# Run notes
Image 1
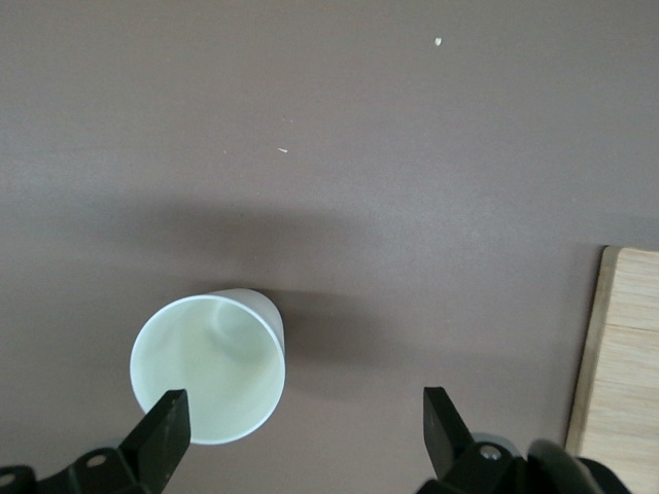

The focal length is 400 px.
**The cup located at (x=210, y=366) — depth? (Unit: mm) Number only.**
251

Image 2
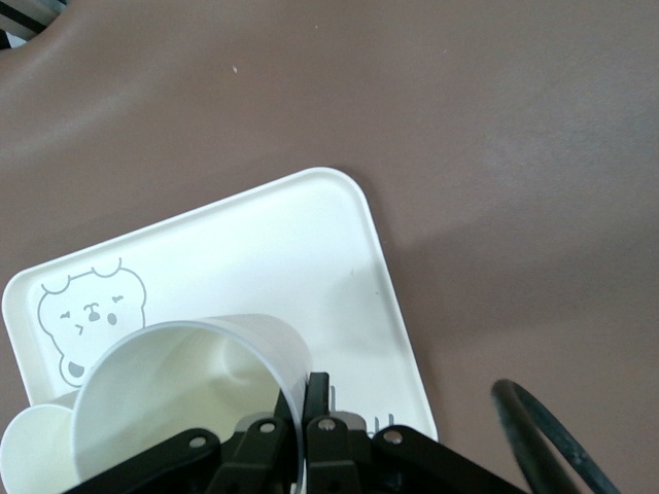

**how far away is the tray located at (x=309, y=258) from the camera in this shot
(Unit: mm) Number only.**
281

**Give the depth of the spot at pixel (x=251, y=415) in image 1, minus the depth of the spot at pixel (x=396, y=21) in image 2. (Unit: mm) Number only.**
-56

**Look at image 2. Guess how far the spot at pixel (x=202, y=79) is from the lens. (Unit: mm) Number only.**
290

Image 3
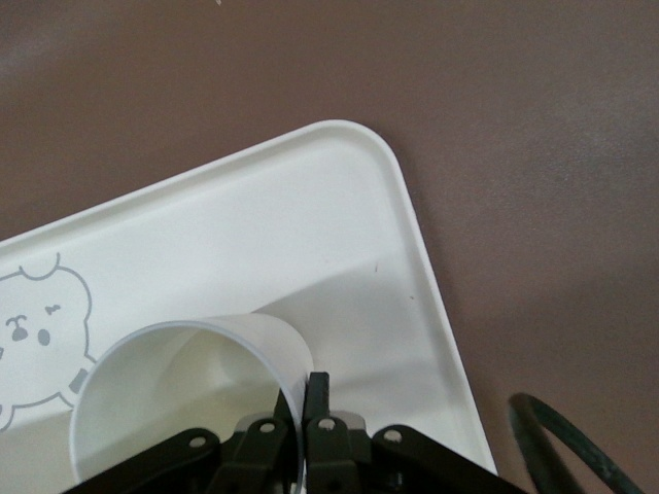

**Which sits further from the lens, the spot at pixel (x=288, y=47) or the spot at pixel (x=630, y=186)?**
spot at pixel (x=288, y=47)

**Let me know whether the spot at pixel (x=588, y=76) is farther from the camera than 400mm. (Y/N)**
N

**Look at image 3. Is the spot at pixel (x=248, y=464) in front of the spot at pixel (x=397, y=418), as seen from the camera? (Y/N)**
Y

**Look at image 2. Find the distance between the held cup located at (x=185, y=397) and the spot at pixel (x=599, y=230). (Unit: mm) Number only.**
258

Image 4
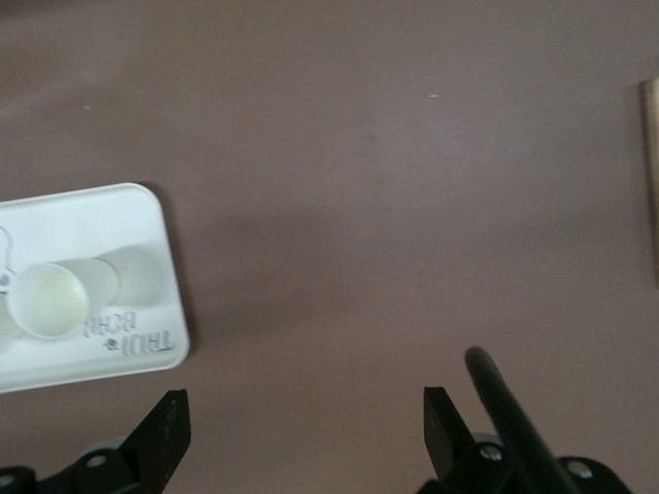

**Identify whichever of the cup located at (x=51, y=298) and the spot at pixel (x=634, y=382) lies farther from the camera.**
spot at pixel (x=634, y=382)

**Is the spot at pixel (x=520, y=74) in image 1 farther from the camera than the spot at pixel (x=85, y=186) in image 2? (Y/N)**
N

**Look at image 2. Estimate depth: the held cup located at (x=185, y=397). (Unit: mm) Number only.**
188

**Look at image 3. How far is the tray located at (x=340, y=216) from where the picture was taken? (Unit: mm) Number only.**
200

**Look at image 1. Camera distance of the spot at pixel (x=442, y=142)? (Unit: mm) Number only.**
266

